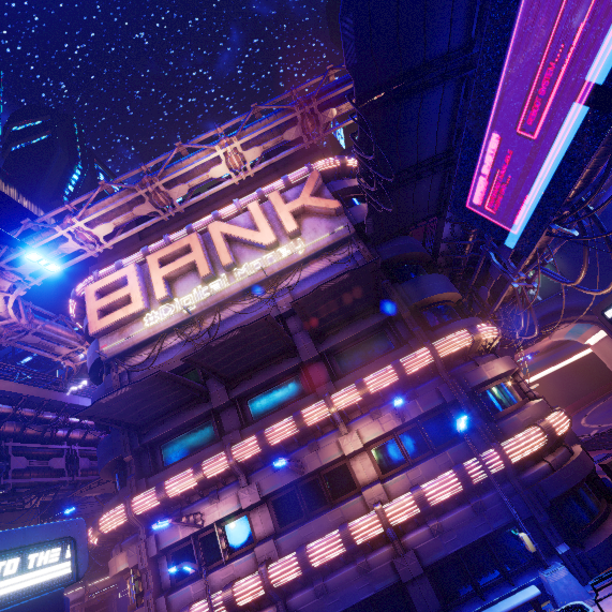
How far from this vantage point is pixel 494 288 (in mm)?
20653

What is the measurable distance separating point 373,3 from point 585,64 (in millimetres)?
5862

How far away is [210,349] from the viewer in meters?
14.4

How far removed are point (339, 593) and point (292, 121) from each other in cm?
2329

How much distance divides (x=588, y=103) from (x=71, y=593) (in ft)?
168

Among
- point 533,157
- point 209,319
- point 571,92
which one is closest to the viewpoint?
point 571,92

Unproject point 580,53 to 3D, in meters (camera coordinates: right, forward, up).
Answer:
(7.21, 8.66, 6.65)

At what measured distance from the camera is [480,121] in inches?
484

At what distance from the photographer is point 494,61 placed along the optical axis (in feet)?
34.2

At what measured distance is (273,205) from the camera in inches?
780

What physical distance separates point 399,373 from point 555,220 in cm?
883

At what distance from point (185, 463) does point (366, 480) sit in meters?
8.47

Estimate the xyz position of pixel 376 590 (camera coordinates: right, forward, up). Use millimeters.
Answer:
(2665, 13036, -10599)

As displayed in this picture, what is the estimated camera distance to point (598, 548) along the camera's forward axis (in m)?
12.1

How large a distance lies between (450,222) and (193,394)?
16.0 m

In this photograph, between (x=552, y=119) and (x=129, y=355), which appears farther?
(x=129, y=355)

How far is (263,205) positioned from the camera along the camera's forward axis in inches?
821

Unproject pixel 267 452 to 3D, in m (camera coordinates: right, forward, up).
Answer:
(-1.71, 15.62, -6.56)

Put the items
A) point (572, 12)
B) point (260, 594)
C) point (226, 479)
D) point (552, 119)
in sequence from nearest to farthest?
1. point (572, 12)
2. point (552, 119)
3. point (260, 594)
4. point (226, 479)

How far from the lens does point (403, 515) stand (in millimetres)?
13099

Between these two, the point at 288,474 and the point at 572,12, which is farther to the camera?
the point at 288,474

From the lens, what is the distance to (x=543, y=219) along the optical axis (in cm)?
1326

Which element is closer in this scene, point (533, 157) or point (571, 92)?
point (571, 92)
